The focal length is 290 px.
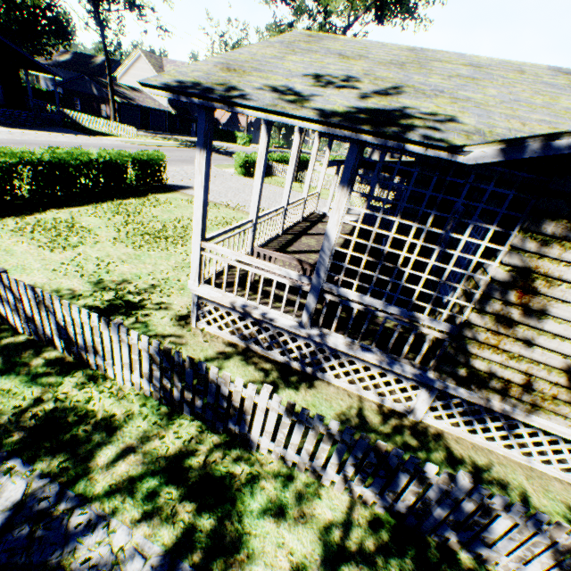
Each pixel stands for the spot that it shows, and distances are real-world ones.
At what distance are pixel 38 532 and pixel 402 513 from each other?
4275 mm

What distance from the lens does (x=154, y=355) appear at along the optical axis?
4.24 m

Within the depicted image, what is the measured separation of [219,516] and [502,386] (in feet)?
15.2

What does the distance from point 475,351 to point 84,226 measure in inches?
473

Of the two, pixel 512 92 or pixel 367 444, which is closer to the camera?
pixel 367 444

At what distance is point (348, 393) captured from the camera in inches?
225

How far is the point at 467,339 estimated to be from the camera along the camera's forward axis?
4.53 metres

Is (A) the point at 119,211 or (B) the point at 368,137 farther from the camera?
(A) the point at 119,211

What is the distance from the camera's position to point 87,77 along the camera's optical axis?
39.7m

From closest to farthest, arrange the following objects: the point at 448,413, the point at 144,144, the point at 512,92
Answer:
the point at 512,92 → the point at 448,413 → the point at 144,144

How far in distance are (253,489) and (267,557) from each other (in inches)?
28.5

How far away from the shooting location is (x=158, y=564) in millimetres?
3064

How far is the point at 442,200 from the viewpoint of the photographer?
28.5 feet

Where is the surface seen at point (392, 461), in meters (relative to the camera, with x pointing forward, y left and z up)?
(3.46, -1.29, -2.13)

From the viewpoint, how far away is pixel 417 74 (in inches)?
211

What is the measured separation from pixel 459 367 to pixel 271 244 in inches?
247

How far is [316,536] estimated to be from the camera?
356 cm

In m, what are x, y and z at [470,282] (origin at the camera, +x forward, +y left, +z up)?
(4.79, -3.11, 0.05)

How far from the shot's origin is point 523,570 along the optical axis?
3.42 m

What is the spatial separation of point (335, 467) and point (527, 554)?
229cm

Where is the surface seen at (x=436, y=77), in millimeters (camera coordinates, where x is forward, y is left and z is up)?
(5316, -2816, 3879)

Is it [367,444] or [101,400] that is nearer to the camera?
[367,444]

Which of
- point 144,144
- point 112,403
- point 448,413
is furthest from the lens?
point 144,144
